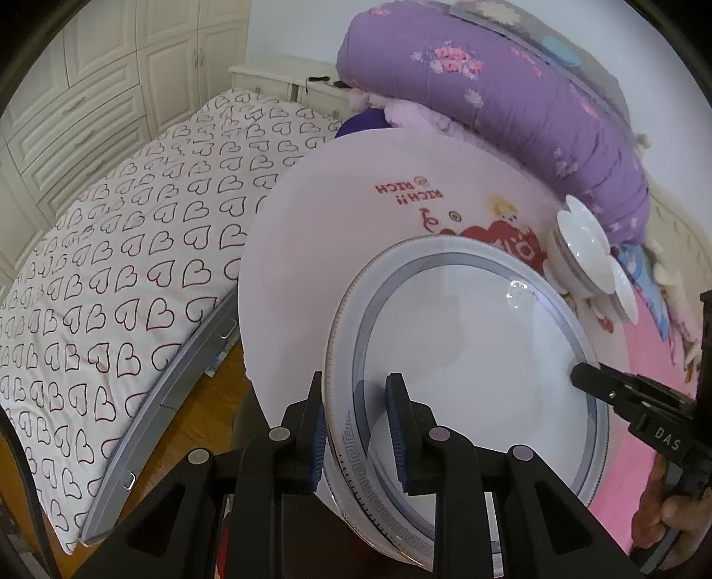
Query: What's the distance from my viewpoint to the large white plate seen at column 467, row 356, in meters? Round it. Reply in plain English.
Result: Maybe 0.16 metres.
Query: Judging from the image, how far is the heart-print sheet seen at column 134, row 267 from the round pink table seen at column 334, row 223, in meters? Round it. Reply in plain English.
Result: About 0.69 metres.
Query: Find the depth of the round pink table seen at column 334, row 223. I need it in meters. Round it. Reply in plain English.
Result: About 0.31 metres from the camera.
